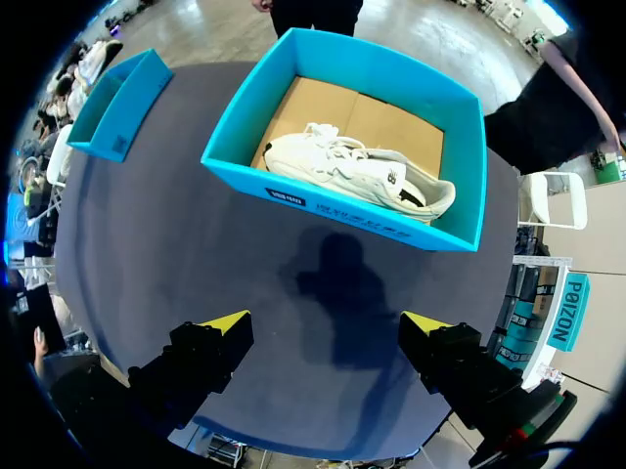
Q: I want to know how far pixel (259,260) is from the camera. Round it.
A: Around 0.34 meters.
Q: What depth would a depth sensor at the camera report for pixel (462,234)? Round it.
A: The camera is 0.26 meters from pixel (462,234).
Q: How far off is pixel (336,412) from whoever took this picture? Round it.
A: 0.34 meters or so.
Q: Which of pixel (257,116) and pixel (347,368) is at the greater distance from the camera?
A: That would be pixel (347,368).
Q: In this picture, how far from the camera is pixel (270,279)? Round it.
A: Around 0.34 meters.
